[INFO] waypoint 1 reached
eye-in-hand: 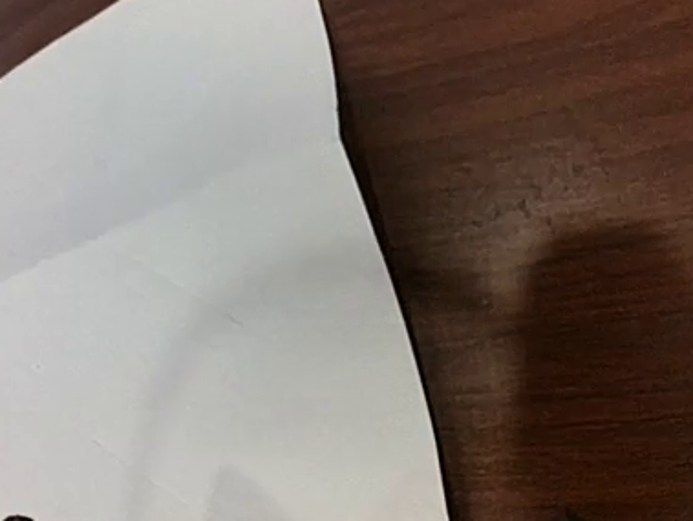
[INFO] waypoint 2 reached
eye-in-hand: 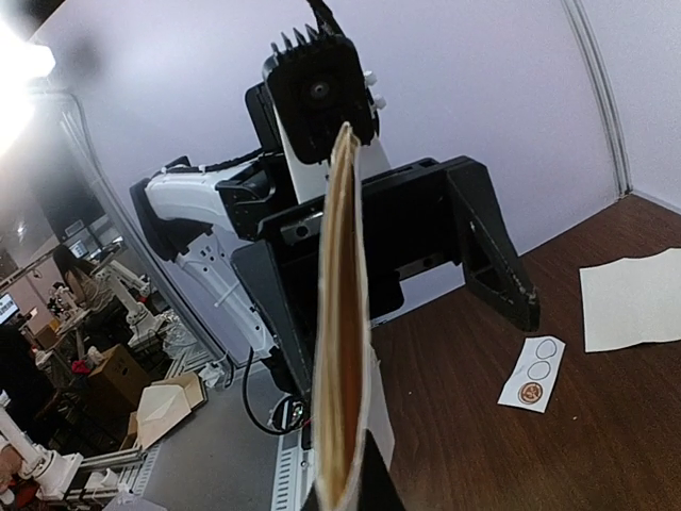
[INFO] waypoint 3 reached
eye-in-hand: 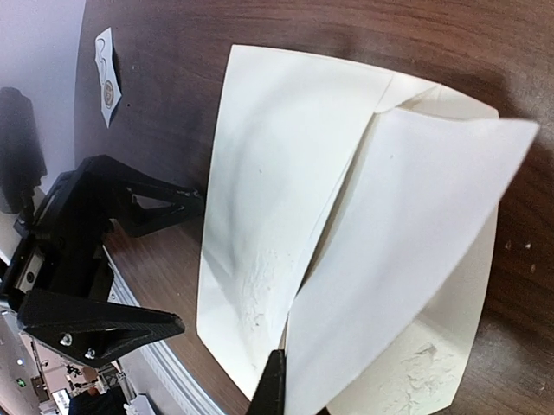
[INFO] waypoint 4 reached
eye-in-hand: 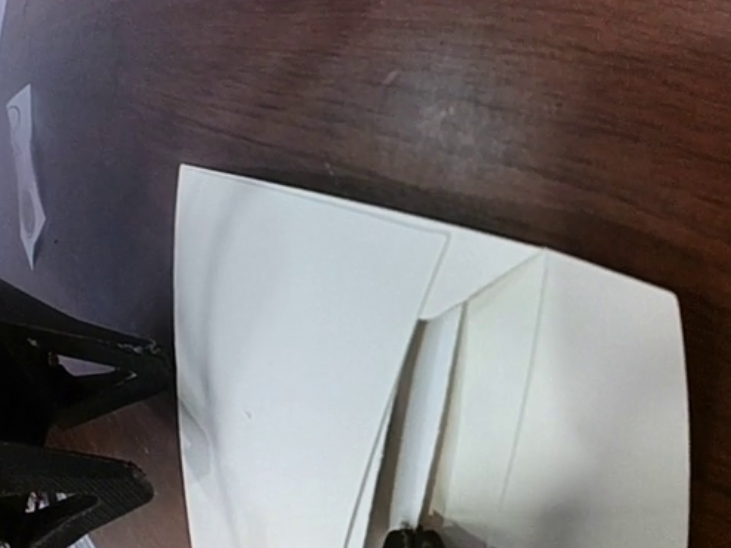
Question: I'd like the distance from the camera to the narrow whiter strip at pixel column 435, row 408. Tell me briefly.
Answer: The depth is 8 cm.

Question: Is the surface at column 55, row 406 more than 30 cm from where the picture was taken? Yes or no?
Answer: No

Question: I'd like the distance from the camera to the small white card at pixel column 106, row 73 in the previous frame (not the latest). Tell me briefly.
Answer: Roughly 28 cm.

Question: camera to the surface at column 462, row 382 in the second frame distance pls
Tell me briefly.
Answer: About 47 cm.

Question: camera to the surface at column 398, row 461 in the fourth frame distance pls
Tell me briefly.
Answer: It's about 9 cm away.

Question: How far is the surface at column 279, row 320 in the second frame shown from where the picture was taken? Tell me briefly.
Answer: 13 cm.

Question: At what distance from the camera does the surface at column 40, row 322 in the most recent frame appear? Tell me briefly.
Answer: Close to 14 cm.

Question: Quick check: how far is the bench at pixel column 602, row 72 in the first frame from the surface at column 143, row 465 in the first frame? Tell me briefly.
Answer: Straight line: 15 cm.

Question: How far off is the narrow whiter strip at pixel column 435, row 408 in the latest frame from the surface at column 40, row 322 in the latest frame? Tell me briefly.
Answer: Looks like 13 cm.

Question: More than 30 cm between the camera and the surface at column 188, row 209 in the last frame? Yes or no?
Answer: No

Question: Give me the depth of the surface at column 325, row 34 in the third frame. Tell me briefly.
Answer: Its depth is about 10 cm.

